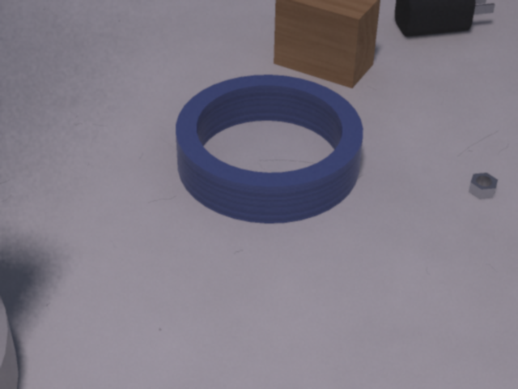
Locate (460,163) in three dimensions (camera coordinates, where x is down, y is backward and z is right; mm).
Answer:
(-17, -498, 109)

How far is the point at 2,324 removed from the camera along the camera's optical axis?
364 mm

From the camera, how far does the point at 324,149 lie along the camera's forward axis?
506 mm

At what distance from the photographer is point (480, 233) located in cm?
45.6

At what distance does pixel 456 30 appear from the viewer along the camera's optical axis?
1.957 feet

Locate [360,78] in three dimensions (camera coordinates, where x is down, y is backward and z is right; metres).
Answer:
(-0.070, -0.558, 0.061)

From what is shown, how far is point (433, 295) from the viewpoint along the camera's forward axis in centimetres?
42.4

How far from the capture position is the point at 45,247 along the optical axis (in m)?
0.444

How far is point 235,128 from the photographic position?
1.703 feet

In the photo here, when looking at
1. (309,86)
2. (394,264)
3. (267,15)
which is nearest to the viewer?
(394,264)

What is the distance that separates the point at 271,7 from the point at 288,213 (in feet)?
0.706

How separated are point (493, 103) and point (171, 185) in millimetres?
199

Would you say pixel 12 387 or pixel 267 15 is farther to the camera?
pixel 267 15

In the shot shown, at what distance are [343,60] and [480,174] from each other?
11.3 cm

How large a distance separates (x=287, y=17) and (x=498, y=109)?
0.442ft

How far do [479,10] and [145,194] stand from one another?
0.263m

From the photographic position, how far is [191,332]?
15.94 inches

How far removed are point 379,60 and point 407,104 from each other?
49 mm

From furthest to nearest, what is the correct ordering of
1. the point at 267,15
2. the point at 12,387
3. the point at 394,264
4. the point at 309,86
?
the point at 267,15 > the point at 309,86 > the point at 394,264 > the point at 12,387

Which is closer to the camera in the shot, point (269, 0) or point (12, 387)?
point (12, 387)

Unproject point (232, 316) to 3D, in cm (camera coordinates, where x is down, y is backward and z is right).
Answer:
(5.4, -41.2, -1.2)

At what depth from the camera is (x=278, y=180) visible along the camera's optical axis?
44.7 cm
